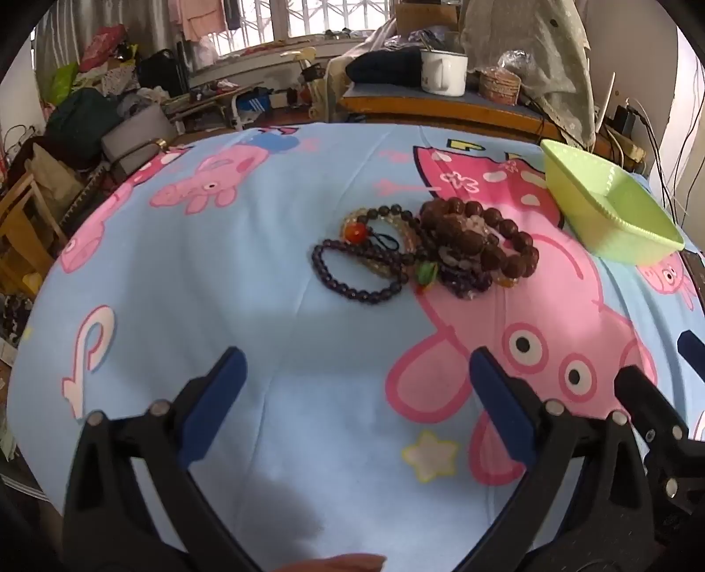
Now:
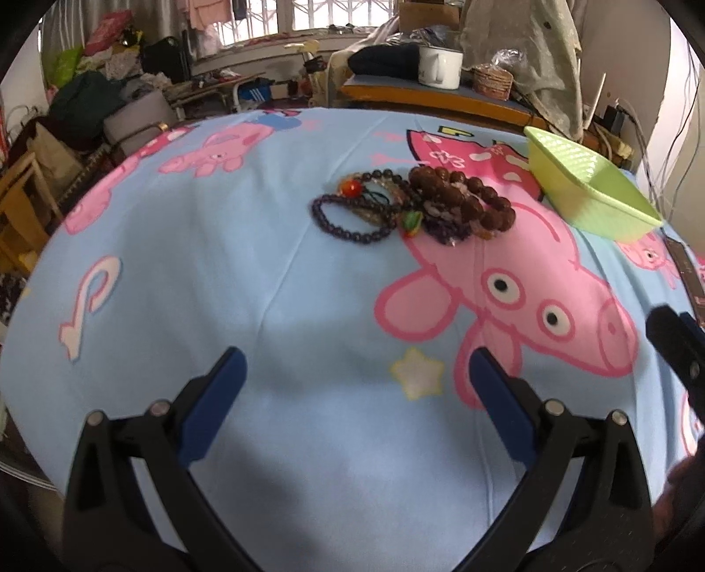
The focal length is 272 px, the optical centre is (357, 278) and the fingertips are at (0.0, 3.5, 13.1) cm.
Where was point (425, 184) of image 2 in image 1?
[440, 228]
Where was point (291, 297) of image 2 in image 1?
[294, 372]
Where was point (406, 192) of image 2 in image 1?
[417, 233]
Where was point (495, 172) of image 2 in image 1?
[511, 195]
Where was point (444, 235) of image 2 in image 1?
[462, 288]
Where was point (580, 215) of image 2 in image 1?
[603, 244]
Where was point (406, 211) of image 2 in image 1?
[419, 261]
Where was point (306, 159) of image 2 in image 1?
[305, 189]
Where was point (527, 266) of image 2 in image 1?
[550, 316]
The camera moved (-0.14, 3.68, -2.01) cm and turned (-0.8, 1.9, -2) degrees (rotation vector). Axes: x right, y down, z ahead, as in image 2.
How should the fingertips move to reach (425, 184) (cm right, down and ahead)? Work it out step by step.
Match in image 1: (440, 228)
Lens distortion: too large to triangulate
Estimated depth ≈ 18.9 cm
Right of the camera ≈ 5.0 cm
Down from the camera ≈ -7.0 cm
From the fingertips = (right, down, depth) - fingertips = (5.0, -7.0, 18.9) - (0.0, 3.5, 13.1) = (5.0, -10.5, 5.8) cm
Between the fingers? no
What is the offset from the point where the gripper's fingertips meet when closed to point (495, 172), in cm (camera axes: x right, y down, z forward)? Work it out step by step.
Match in image 1: (511, 195)
Lens distortion: too large to triangulate
Estimated depth ≈ 25.9 cm
Right of the camera ≈ 15.4 cm
Down from the camera ≈ -11.8 cm
From the fingertips = (right, down, depth) - fingertips = (15.4, -11.8, 25.9) - (0.0, 3.5, 13.1) = (15.4, -15.3, 12.8) cm
Between the fingers? no
